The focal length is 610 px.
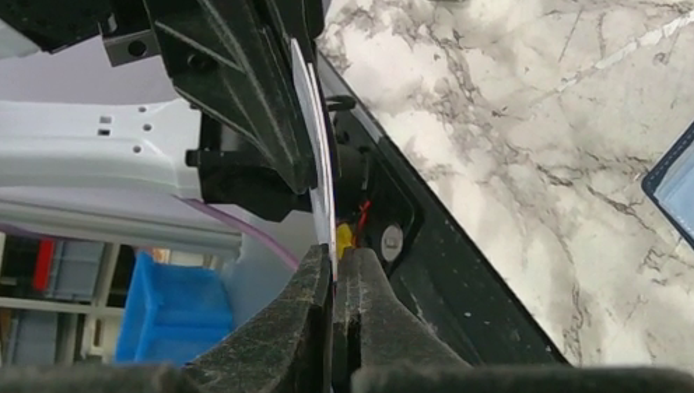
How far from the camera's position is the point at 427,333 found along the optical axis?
90mm

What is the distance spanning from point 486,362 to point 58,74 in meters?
0.570

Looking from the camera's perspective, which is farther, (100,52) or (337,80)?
(100,52)

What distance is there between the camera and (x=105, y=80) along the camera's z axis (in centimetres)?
70.4

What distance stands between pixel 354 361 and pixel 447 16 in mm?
414

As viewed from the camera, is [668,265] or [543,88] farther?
[543,88]

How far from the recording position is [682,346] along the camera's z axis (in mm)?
248

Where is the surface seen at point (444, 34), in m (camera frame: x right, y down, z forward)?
(0.074, -0.124, 0.457)

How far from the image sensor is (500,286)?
35.7 cm

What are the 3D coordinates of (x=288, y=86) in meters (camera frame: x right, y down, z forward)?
(-0.015, -0.029, 0.161)

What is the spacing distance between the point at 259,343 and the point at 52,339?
2767 millimetres

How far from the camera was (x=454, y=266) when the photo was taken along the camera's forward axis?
40.1 cm

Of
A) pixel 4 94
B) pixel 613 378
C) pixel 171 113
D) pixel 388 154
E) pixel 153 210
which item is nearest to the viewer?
pixel 613 378

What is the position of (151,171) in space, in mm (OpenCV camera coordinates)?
(-140, -18, 444)

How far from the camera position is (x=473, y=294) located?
14.86 inches

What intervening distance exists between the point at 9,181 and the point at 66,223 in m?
0.295

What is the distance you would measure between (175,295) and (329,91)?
38.6cm

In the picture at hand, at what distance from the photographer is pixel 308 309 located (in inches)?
3.95

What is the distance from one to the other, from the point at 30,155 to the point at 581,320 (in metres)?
0.372

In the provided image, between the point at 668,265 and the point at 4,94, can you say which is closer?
the point at 668,265

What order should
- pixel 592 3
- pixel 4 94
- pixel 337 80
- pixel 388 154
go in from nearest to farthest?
pixel 592 3 → pixel 388 154 → pixel 337 80 → pixel 4 94

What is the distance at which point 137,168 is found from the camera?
44.2 cm

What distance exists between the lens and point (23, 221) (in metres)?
0.694
